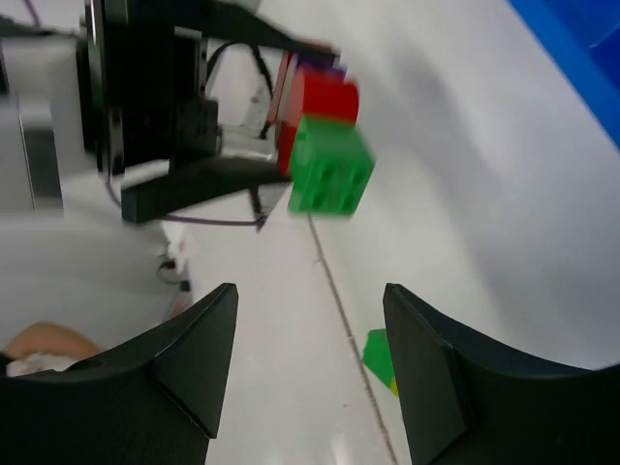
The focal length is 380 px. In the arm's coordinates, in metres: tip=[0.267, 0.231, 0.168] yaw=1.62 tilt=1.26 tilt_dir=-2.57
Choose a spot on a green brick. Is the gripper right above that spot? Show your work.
Green brick: pixel (332, 164)
Where the gripper would land: (543, 286)
Error right in the image ≈ -0.012 m
Error up in the image ≈ 0.059 m
Image right, in the arm's axes = (cos(yaw), sin(yaw)) = (cos(1.62), sin(1.62)) = (-0.049, 0.999)
Image up, in the arm's axes = (-sin(yaw), cos(yaw)) = (-0.999, -0.049)
Move = error right · image right + error up · image up = -0.012 · (-0.049, 0.999) + 0.059 · (-0.999, -0.049) = (-0.058, -0.015) m
New position = tip + move = (0.267, 0.231) + (-0.058, -0.015) = (0.209, 0.216) m
Distance to move = √((-0.058)² + (-0.015)²) = 0.060 m
Lined up (within 0.02 m)? 0.060 ≥ 0.02, so no
